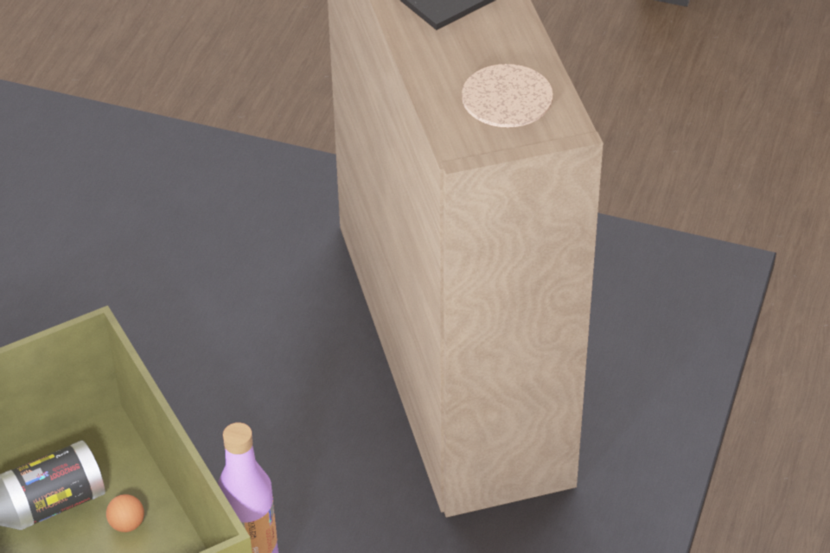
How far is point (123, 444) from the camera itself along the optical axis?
94.55 inches

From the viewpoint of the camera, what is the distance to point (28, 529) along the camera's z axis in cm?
231.7

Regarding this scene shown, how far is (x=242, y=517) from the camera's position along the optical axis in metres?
2.175

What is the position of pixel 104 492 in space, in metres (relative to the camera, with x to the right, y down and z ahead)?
(-0.360, 0.250, 2.322)

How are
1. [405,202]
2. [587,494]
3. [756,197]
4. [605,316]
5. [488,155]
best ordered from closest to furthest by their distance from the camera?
[488,155]
[405,202]
[587,494]
[605,316]
[756,197]

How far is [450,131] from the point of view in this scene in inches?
77.52

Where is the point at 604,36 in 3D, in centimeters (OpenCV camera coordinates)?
(39.7, -50.3, 419.7)

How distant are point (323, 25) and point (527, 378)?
217.1 cm

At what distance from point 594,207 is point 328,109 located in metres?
2.081

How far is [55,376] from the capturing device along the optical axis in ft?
7.718

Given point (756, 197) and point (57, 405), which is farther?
point (756, 197)

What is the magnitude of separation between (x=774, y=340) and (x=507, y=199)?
1735 mm

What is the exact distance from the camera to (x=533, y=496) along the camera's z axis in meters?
2.343

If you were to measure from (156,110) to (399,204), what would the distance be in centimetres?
195.6

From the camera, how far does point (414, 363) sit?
2.301 m

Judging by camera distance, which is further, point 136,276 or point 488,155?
point 136,276

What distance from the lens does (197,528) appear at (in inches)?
90.42

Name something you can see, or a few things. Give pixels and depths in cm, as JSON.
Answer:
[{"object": "bottle", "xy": [248, 489], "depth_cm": 215.5}, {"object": "ball", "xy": [124, 513], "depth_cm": 228.4}]
